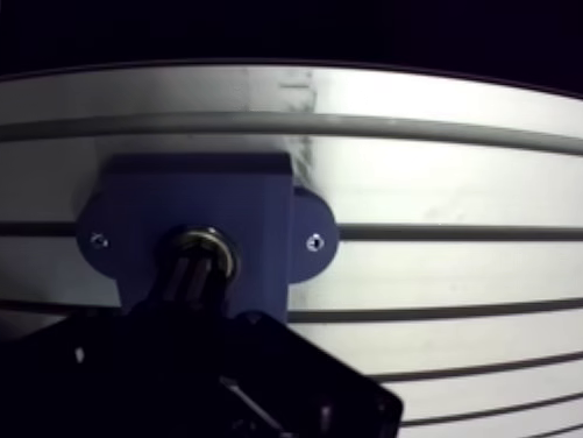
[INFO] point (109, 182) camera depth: 16.0 cm
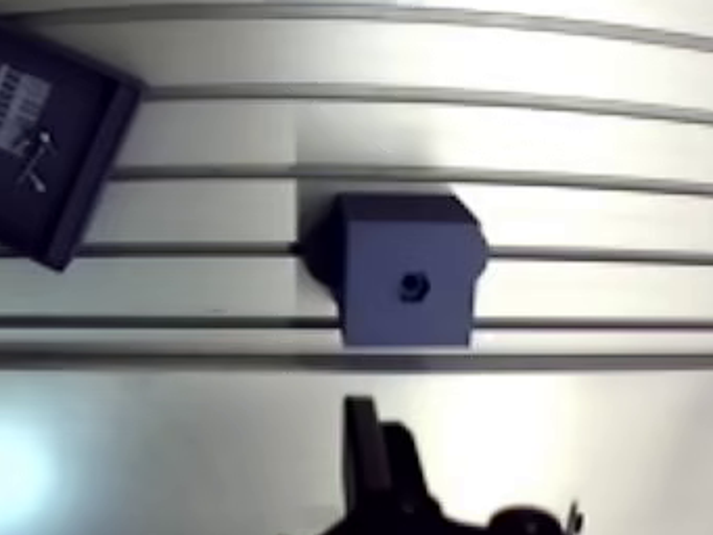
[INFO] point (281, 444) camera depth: 54.3 cm
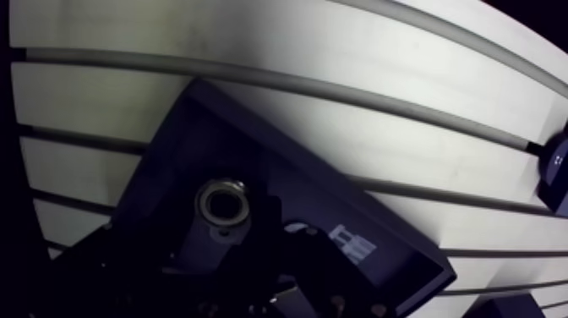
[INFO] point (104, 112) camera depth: 16.0 cm
